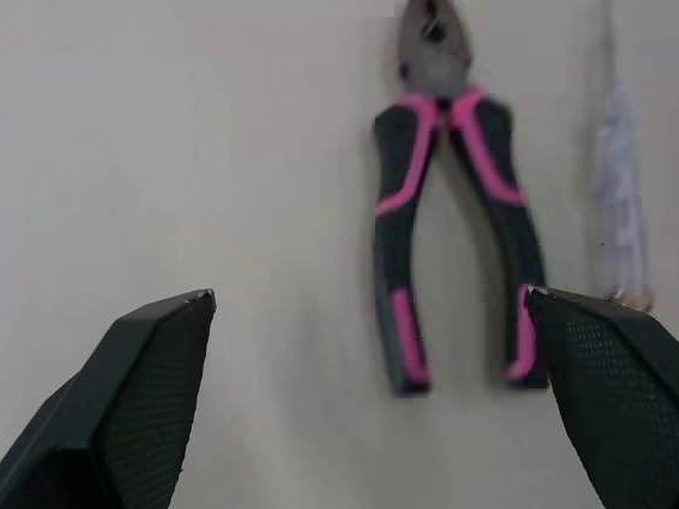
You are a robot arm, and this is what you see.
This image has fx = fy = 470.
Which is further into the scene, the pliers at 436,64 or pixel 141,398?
The pliers at 436,64
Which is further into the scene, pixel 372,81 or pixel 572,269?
Pixel 372,81
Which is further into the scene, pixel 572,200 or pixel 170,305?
Pixel 572,200
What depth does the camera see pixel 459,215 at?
0.194 m
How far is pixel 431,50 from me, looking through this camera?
0.198 m
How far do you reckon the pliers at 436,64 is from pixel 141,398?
0.178 m
